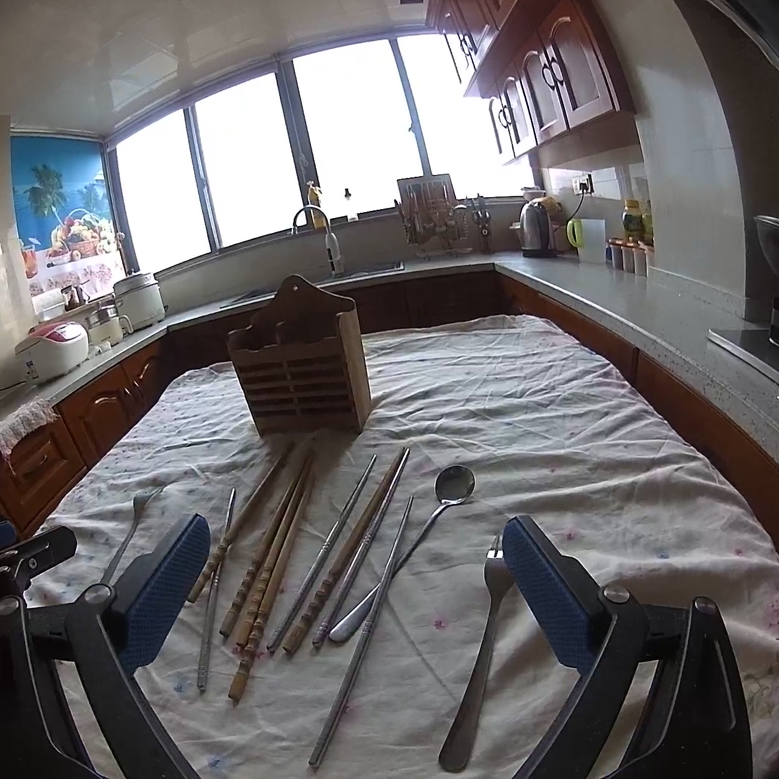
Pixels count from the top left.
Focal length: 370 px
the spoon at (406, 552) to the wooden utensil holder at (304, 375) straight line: 23.5 cm
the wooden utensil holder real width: 15.8 cm
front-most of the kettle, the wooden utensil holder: the wooden utensil holder
